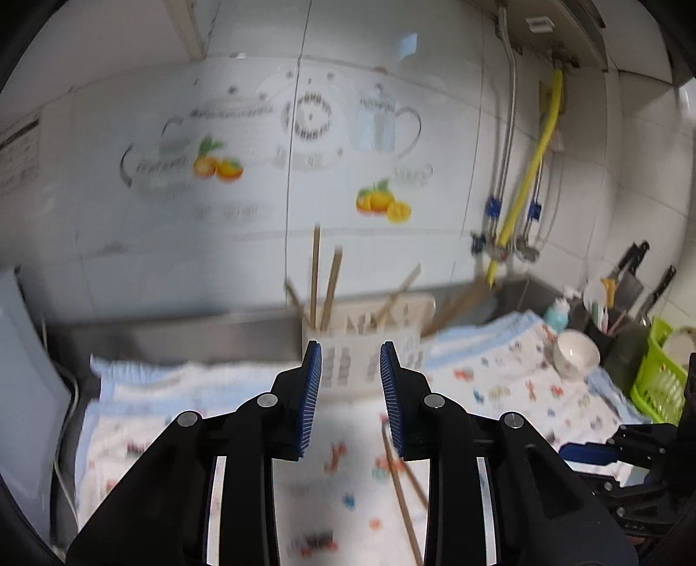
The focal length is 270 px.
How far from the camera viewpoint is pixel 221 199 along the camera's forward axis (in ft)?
0.995

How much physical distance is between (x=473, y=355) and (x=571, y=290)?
0.303 m

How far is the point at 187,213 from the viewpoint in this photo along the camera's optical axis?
29.2cm

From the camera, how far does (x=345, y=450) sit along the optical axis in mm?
301

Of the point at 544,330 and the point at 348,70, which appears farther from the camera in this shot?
the point at 544,330

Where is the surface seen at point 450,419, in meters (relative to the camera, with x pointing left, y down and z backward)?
(-0.030, 0.041, -0.069)

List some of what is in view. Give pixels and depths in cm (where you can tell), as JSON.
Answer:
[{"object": "white bowl", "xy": [575, 352], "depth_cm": 44.9}, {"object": "green basket", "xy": [659, 379]}, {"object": "teal bottle", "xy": [557, 311], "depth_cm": 50.4}]

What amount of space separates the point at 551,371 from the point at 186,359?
2.303ft

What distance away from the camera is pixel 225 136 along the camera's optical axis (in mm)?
269

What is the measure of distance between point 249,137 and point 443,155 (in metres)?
0.305

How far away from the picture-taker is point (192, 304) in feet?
1.139

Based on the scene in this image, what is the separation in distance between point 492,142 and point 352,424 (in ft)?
1.813

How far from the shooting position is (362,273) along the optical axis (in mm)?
438

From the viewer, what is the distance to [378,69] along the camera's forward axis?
29.3 cm

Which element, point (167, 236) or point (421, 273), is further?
point (421, 273)

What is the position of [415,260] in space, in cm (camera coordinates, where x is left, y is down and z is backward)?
(-11.7, -3.9, -47.0)

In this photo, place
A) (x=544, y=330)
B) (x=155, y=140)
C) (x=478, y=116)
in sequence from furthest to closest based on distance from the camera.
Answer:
(x=544, y=330) → (x=478, y=116) → (x=155, y=140)

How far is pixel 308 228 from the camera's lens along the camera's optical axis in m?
0.369
